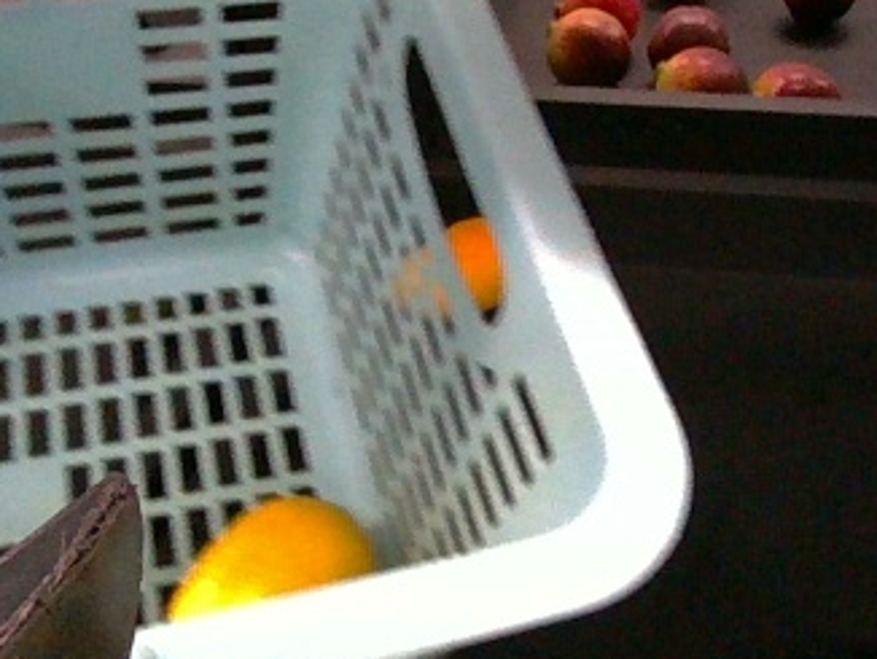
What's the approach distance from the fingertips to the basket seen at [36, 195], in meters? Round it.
0.31 m
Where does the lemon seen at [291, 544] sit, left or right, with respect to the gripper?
left
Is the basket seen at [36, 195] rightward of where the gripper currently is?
no
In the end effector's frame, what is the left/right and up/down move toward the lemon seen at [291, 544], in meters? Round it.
0.08 m left; 0.19 m down
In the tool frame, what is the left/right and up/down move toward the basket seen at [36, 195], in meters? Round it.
0.19 m left; 0.12 m down
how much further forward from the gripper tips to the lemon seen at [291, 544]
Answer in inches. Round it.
8 in
